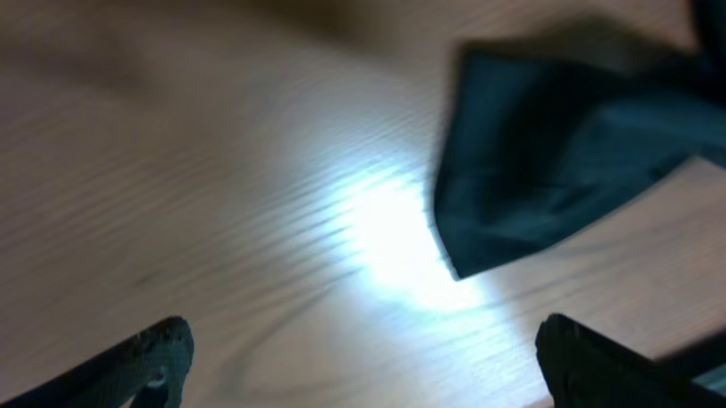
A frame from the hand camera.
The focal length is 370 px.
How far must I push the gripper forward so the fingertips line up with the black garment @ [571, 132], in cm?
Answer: 10.6 centimetres
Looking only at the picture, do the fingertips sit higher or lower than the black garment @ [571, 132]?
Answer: Lower
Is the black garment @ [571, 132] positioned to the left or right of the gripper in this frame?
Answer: Right
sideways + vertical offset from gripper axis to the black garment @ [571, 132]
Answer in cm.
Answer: Right by 10.1 centimetres, up by 2.5 centimetres
